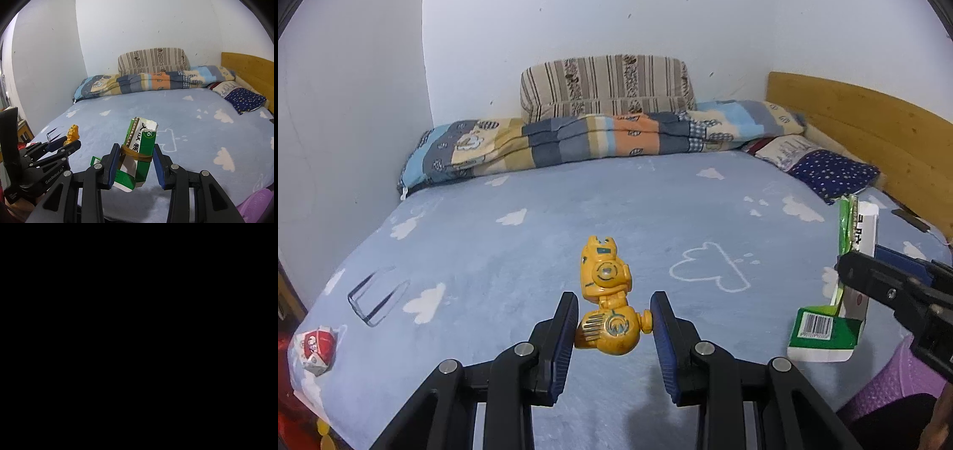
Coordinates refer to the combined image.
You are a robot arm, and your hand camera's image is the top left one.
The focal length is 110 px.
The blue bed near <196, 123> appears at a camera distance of 0.42 m.
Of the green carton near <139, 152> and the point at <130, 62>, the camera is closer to the green carton near <139, 152>.
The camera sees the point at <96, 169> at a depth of 0.07 m.
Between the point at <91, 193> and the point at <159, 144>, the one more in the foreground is the point at <91, 193>.
